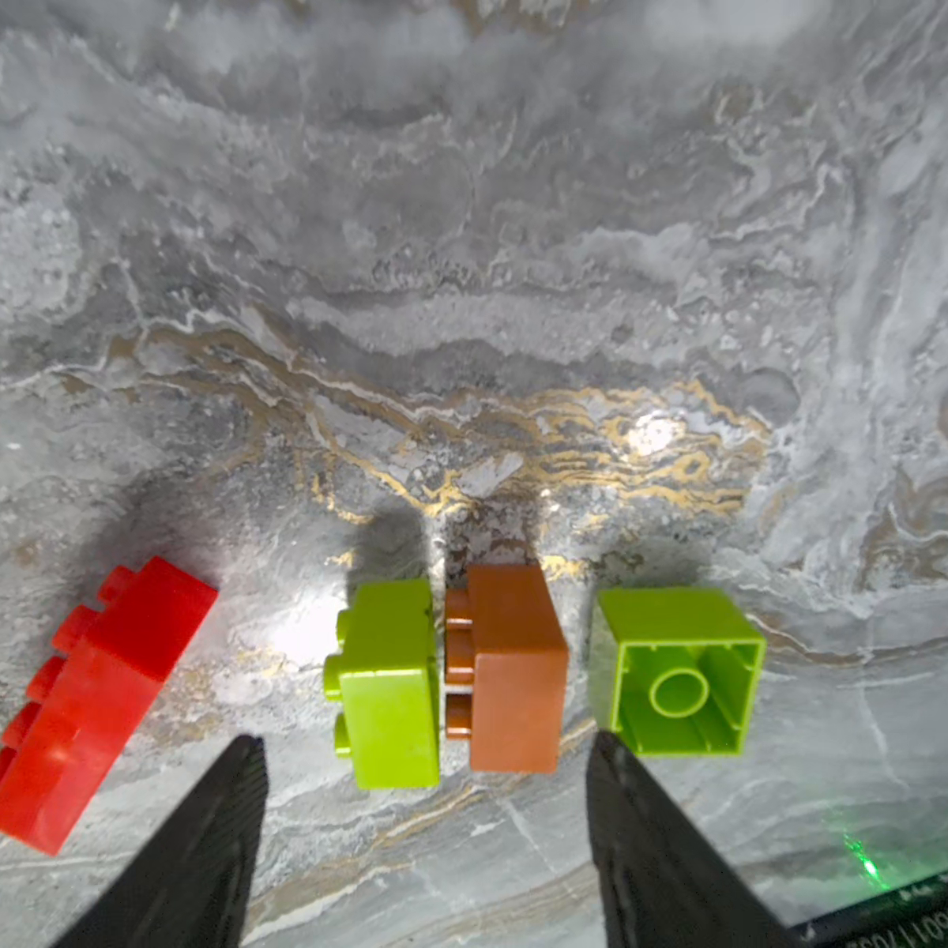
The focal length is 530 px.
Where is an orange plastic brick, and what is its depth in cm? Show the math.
Pixel: (507, 649)
Edges: (445, 669), (566, 669)
Apparent size = 566 - 445 = 121 px
Real size: about 2.5 cm
Depth = focal length * real size / apparent size = 530 * 2.5 / 121 = 11.0 cm
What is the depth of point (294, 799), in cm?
16.7
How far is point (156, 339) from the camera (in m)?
0.119
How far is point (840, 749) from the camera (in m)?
0.157
